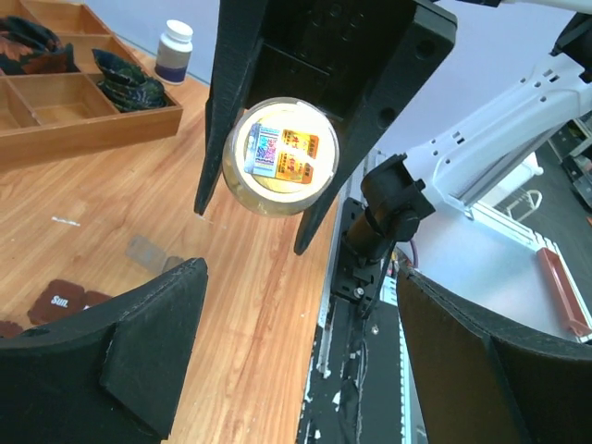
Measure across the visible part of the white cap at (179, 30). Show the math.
Actual size ≈ 3.7 cm
Edge pixels: (167, 26), (191, 34)
Size in pixels = √((191 − 167)² + (34 − 26)²) = 25 px
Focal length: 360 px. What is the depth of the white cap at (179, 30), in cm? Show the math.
Depth = focal length × actual size / size in pixels = 360 × 3.7 / 25 = 53.3 cm
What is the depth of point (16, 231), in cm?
34.3
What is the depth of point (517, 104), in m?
0.382
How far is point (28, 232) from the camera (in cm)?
34.7
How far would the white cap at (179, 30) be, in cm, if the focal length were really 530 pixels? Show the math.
Depth = focal length × actual size / size in pixels = 530 × 3.7 / 25 = 78.4 cm
